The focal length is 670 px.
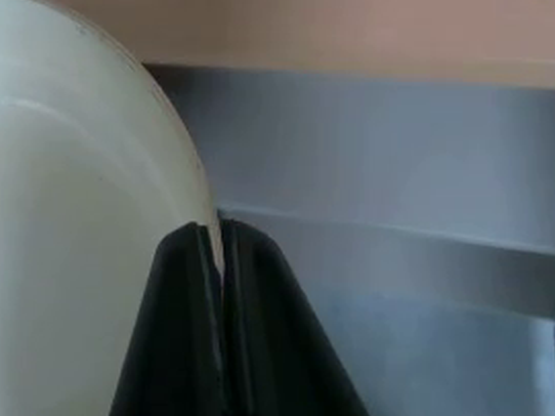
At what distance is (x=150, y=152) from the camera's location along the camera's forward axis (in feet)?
0.465

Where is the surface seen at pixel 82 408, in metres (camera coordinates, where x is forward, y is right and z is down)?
(0.145, -0.044, 0.046)

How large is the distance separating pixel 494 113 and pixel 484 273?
286mm

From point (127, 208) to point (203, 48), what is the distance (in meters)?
0.116

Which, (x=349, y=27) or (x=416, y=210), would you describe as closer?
(x=349, y=27)

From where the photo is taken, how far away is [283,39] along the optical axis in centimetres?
24.5

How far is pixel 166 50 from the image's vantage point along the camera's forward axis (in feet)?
0.819

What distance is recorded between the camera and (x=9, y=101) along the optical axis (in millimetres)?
155

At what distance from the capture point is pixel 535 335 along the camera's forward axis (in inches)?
35.23

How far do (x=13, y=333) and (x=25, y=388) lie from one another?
0.53 inches

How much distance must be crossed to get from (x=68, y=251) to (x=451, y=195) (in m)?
0.477

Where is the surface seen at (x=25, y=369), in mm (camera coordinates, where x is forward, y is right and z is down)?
(148, -59, 38)

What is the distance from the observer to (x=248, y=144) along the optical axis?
632 mm

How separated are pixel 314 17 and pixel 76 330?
0.148 m

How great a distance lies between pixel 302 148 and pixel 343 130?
39 mm

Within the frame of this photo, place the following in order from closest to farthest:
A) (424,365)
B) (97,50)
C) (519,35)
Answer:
(97,50) < (519,35) < (424,365)

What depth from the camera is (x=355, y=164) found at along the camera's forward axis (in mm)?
609

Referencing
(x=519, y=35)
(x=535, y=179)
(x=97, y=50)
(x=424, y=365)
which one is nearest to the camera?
(x=97, y=50)

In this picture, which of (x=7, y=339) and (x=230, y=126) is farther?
(x=230, y=126)

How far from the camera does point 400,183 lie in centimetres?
59.8

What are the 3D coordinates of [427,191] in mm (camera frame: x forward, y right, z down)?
(592, 122, -12)

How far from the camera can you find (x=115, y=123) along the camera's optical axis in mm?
146

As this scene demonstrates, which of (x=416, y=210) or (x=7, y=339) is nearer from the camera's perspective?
(x=7, y=339)
